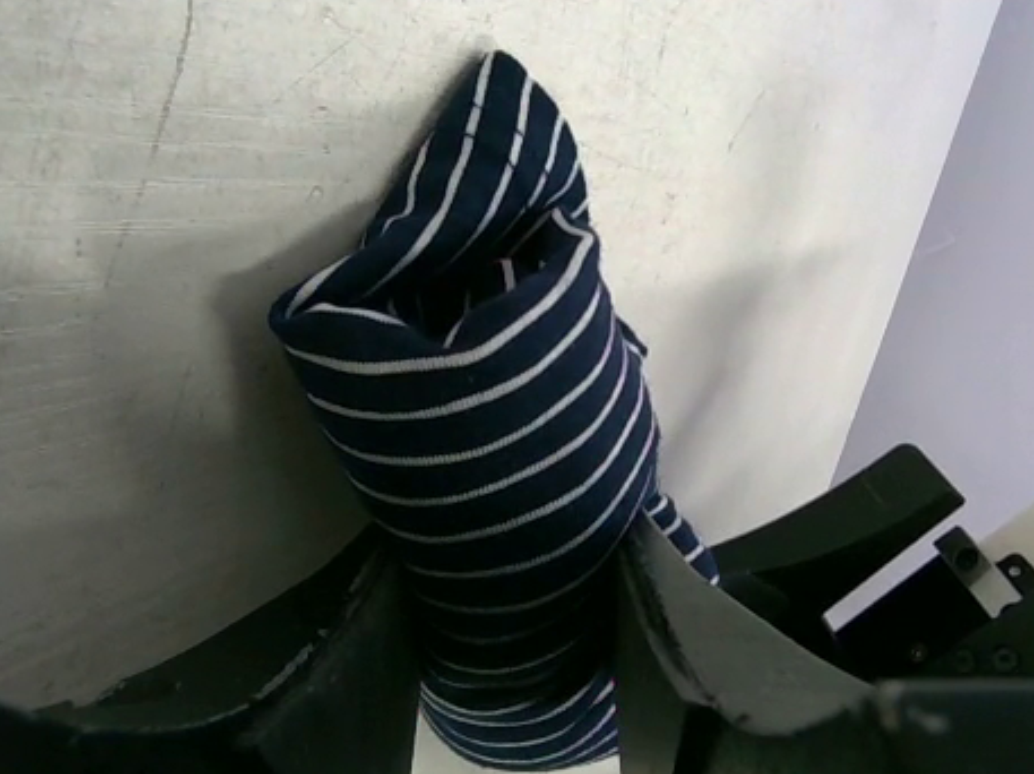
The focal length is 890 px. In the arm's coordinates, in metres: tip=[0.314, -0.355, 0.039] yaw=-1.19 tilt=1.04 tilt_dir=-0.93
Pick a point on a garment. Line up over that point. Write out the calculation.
Garment: pixel (469, 360)
Spot straight below the gripper: (416, 465)
Error right in the image: about -0.023 m, ignoring height (the point only appears right of the landing spot because of the viewpoint)
Error up in the image: about 0.049 m
Image right, in the arm's axes = (cos(yaw), sin(yaw)) = (cos(-1.19), sin(-1.19)) = (0.372, -0.928)
Image up, in the arm's axes = (-sin(yaw), cos(yaw)) = (0.928, 0.372)
Move = error right * image right + error up * image up = -0.023 * (0.372, -0.928) + 0.049 * (0.928, 0.372) = (0.037, 0.040) m
Goal = tip + move = (0.314, -0.355) + (0.037, 0.040) = (0.351, -0.315) m
Length of the move = sqrt(0.037^2 + 0.040^2) = 0.054 m
Lined up before the move (within 0.02 m)? 0.054 >= 0.02, so no
